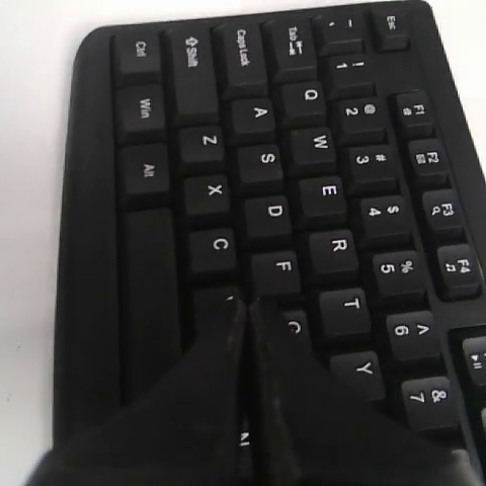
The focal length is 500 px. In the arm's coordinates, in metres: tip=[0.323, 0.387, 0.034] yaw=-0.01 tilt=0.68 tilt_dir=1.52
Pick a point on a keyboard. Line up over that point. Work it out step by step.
Keyboard: pixel (282, 156)
Where the gripper would land: (240, 368)
Error right in the picture ≈ 0.014 m
Error up in the picture ≈ 0.071 m
Picture right, in the arm's axes = (cos(yaw), sin(yaw)) = (cos(-0.01), sin(-0.01)) = (1.000, -0.010)
Picture up, in the arm's axes = (-sin(yaw), cos(yaw)) = (0.010, 1.000)
Move = error right × picture right + error up × picture up = 0.014 × (1.000, -0.010) + 0.071 × (0.010, 1.000) = (0.015, 0.071) m
Target = tip + move = (0.323, 0.387) + (0.015, 0.071) = (0.338, 0.458) m
Distance to move = √(0.015² + 0.071²) = 0.073 m
Lined up already (within 0.02 m)? 0.073 ≥ 0.02, so no
